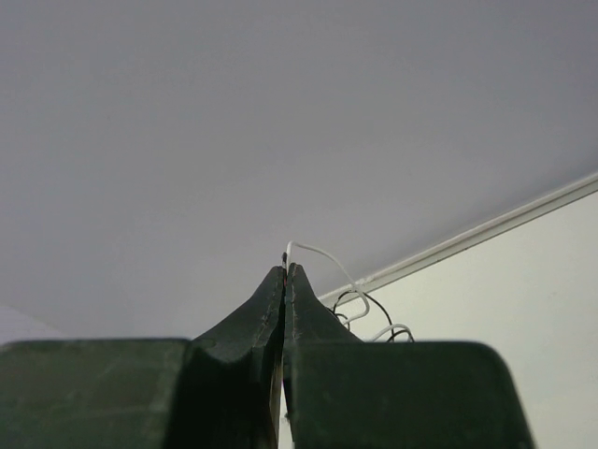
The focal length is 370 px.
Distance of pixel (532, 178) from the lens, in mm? 589
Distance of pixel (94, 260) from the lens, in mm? 687
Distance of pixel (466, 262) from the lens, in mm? 614
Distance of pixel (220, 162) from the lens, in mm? 558
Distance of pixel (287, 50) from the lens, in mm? 454
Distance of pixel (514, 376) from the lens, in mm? 466
